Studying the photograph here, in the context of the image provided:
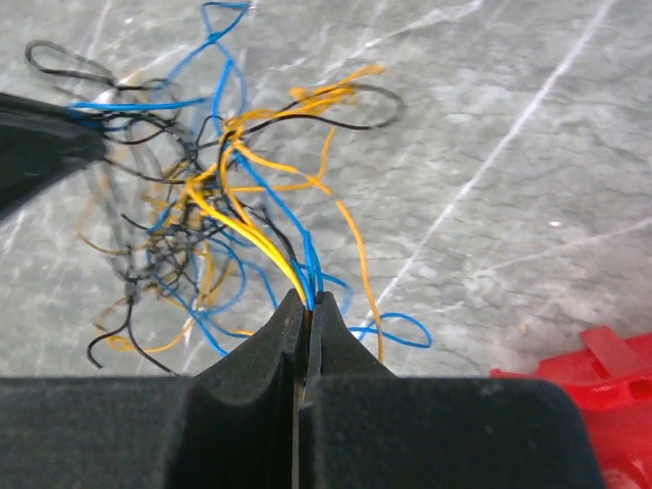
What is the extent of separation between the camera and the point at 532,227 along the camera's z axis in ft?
0.79

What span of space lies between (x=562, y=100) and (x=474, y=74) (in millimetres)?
48

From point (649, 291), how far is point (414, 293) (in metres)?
0.12

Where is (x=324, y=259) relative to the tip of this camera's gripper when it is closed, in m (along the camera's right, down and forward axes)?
(0.004, -0.009, 0.135)

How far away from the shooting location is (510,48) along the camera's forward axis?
0.24m

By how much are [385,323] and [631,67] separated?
0.621 ft

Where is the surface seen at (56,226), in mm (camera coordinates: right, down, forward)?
(-221, -15, 361)

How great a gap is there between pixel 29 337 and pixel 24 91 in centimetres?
20.9

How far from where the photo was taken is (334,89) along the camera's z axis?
27.3 centimetres

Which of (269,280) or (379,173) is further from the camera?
(269,280)

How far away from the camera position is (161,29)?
0.31m

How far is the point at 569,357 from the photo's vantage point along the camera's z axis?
0.23 meters

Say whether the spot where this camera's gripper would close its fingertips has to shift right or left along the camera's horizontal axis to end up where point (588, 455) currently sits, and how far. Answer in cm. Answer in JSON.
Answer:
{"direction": "right", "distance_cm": 2.3}

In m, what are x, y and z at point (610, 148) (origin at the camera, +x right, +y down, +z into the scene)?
(0.148, -0.050, 0.226)

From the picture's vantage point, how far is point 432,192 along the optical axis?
258mm

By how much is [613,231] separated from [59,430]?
0.26 metres

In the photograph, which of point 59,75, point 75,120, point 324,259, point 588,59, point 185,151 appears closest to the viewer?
point 75,120

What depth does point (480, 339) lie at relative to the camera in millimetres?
256

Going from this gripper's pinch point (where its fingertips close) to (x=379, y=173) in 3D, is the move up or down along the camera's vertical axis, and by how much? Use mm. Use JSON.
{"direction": "up", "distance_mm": 61}

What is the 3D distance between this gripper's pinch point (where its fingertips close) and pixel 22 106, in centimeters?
13.3

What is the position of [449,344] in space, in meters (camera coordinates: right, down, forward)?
(0.073, 0.060, 0.262)

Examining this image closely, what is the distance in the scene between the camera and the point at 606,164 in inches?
8.96

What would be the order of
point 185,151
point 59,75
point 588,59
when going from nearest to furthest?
point 588,59, point 185,151, point 59,75

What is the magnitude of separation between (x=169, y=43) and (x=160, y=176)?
9.4cm

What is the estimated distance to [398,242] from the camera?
267 mm

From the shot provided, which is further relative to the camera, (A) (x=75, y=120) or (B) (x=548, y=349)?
(B) (x=548, y=349)

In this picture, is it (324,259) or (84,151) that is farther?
(324,259)
